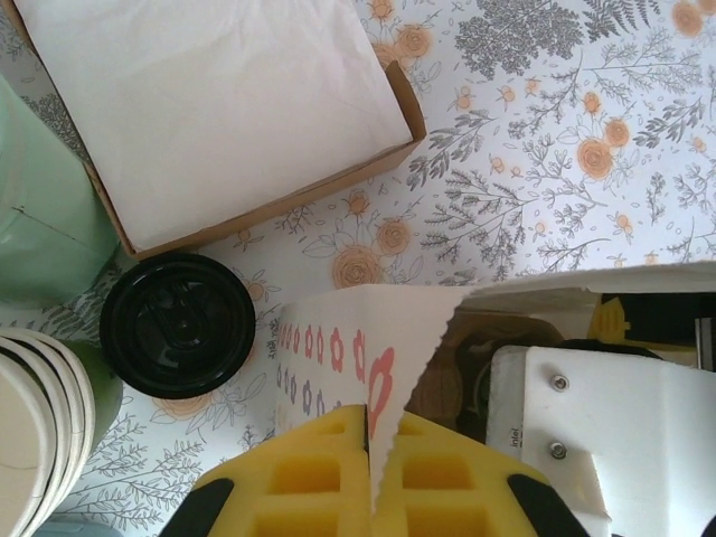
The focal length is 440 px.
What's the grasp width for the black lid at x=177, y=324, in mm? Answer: 88 mm
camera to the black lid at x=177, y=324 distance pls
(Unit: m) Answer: 0.283 m
